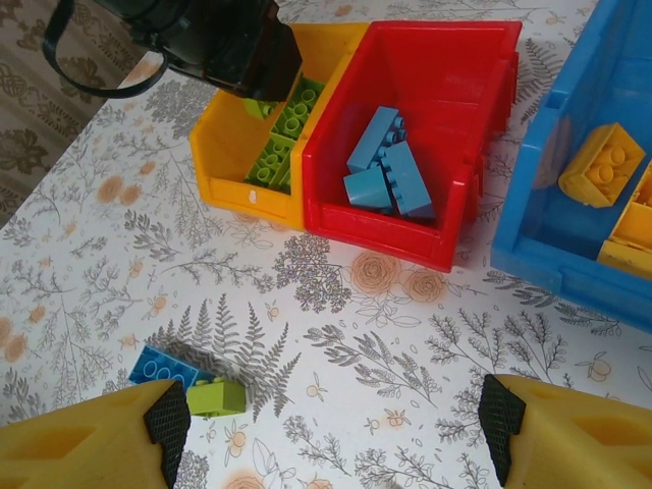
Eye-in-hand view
how far ahead along the gripper direction is the blue bin near (555,204)
I need it in mm. A rough figure will do. 202 mm
How far must the end effector travel sideways and vertically to aim directly at the red bin near (428,71) (mm)? A rough figure will do. right 88 mm; up 62 mm
Along the approach direction, how far must the gripper still advance to reach the red bin near (428,71) (mm)? A rough figure will do. 306 mm
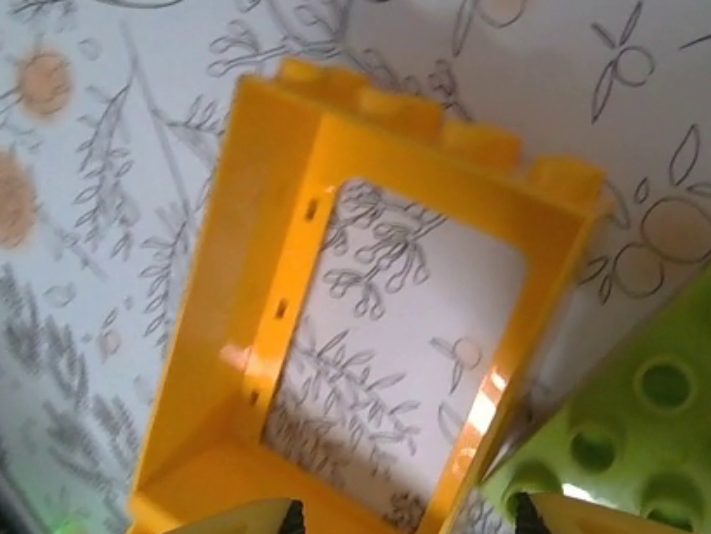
how far ahead along the gripper direction is the frame brick near (245,307)
I need it in mm. A rough figure will do. 62 mm
How far must the end effector travel sideways and vertically to aim directly at the studded brick near (710,390) (mm)? A rough figure will do. right 46 mm; up 12 mm
Along the approach direction, how far must the gripper still advance to reach the studded brick near (710,390) (mm)? A rough figure will do. 15 mm
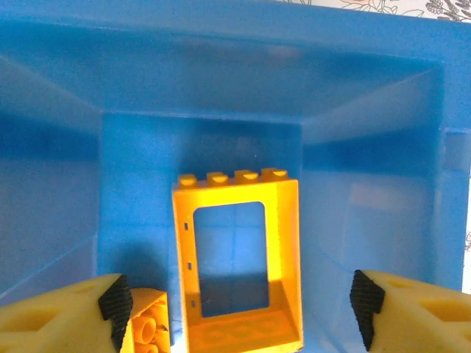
how far ahead along the gripper direction is the orange frame-shaped lego near (240,261)
I need it in mm. A rough figure will do. 75 mm
How far must the end effector travel sideways and vertically to aim directly at the blue bin near (383,220) (mm)? A rough figure will do. right 58 mm; up 6 mm
Along the approach direction, how far must the gripper still advance to reach the blue bin near (383,220) (mm)? A rough figure will do. 28 mm
